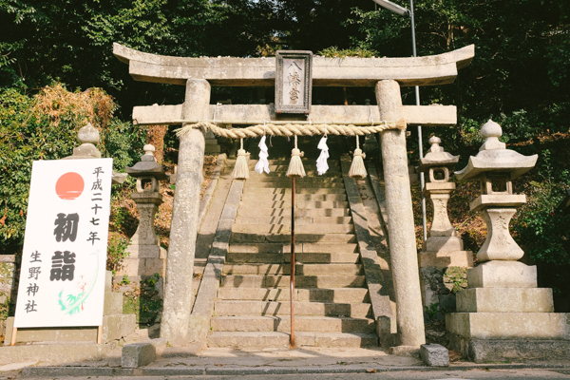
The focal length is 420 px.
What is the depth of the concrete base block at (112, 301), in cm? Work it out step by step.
Opposite edges: (113, 291), (113, 314)
True size: about 31.8 cm
Size in pixels = 314 - 291 = 23 px
Distance from the camera = focal length * true size / size in pixels = 420 * 31.8 / 23 = 580.7 cm
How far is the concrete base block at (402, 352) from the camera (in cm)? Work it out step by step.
Opposite edges: (388, 351), (420, 351)
True size: about 38.4 cm
Size in pixels = 420 - 388 = 32 px
Distance from the camera = focal length * true size / size in pixels = 420 * 38.4 / 32 = 504.0 cm
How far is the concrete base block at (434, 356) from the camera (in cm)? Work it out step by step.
Opposite edges: (420, 355), (448, 355)
True size: about 31.0 cm
Size in pixels = 448 - 420 = 28 px
Distance from the camera = focal length * true size / size in pixels = 420 * 31.0 / 28 = 465.0 cm
